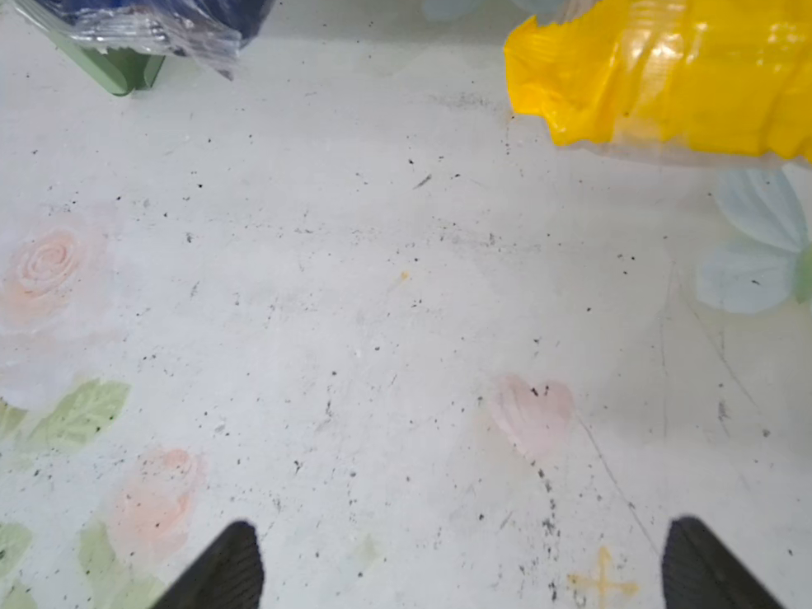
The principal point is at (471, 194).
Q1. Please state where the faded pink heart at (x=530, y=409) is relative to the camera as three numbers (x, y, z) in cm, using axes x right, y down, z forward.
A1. (2.9, 7.1, 24.2)

